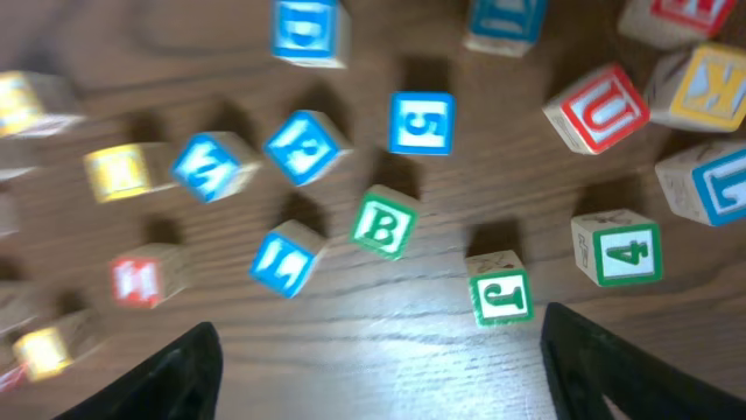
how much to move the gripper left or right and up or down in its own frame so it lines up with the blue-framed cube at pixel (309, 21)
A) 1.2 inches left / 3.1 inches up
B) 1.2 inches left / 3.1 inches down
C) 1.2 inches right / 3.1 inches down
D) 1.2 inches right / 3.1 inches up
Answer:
A
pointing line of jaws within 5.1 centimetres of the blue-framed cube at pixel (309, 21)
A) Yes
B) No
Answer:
B
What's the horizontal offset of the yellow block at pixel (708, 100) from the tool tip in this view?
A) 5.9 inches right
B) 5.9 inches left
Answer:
A
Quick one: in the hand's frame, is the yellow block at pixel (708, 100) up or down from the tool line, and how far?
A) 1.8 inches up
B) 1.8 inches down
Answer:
A
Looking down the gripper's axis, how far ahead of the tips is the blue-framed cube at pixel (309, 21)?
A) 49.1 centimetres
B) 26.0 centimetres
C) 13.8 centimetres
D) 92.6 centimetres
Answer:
C
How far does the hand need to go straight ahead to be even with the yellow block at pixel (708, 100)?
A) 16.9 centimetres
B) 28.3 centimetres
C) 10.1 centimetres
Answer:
C
